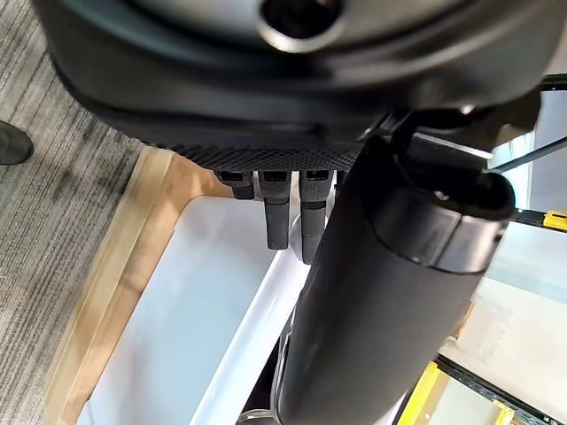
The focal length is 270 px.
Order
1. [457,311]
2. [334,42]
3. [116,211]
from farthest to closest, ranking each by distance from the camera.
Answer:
[116,211], [457,311], [334,42]

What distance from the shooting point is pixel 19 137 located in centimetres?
38.9

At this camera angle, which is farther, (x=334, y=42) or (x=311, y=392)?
(x=311, y=392)

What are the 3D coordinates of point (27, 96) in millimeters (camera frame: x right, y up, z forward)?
(-405, 195, 388)

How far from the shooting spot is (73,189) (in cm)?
45.3

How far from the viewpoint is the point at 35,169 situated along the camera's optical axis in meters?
0.42

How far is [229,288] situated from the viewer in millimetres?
249

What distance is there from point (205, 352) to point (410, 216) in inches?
9.40

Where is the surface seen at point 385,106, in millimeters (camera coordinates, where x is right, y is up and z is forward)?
(16, 22, 49)

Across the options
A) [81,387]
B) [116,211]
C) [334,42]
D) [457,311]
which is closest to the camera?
[334,42]

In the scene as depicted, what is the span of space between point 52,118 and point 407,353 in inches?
22.71

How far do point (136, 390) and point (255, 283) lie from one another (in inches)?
8.28

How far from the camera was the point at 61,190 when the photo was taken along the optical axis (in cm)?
44.4

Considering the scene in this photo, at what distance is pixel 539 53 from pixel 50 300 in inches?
26.23

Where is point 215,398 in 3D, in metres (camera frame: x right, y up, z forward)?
(-0.065, -0.137, 0.213)

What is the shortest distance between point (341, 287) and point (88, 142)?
55.4 cm

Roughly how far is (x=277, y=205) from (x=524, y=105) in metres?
0.14

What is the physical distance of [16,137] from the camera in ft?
1.26

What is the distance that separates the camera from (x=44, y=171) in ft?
1.39

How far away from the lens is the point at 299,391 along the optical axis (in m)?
0.08

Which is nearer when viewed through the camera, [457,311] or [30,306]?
[457,311]

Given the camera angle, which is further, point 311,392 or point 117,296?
point 117,296

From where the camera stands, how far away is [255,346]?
215 mm
